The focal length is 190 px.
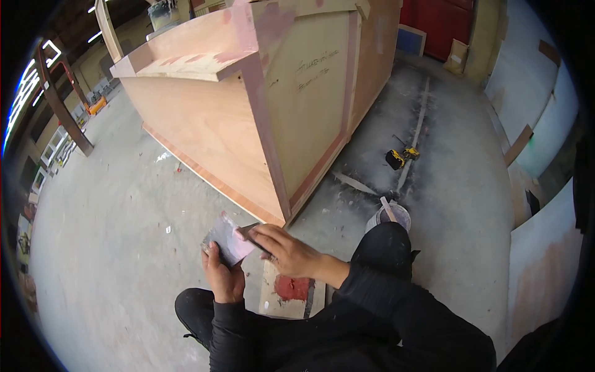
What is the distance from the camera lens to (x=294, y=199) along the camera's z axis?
0.830m

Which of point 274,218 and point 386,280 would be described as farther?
point 274,218

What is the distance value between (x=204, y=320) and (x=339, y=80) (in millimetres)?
949

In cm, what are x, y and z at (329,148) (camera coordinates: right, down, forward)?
(17.3, -18.8, 97.4)

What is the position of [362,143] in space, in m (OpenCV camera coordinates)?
(0.424, -0.264, 1.168)

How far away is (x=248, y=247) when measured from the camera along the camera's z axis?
0.361m

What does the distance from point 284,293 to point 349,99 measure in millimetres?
958

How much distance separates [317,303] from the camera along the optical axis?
70.2 cm

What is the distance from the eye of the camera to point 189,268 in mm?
821

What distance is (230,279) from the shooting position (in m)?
0.328

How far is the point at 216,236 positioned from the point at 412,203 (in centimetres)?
100.3

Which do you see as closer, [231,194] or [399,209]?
[399,209]

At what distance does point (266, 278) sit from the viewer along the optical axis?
2.561 feet

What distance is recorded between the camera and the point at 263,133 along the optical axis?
0.428 meters

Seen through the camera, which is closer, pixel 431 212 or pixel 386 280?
pixel 386 280

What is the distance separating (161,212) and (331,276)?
1.160 meters

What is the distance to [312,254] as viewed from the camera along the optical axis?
0.380 m

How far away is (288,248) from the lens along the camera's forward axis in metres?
0.356

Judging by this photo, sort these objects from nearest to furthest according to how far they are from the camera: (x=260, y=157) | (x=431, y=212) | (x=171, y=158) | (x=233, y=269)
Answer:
(x=233, y=269), (x=260, y=157), (x=431, y=212), (x=171, y=158)

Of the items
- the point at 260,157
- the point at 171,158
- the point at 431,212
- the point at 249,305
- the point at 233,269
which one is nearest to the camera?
the point at 233,269

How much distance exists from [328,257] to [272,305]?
20.78 inches

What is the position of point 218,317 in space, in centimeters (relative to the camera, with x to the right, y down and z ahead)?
(-15.8, 26.9, 29.4)

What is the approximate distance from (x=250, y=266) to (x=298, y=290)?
24.9 cm
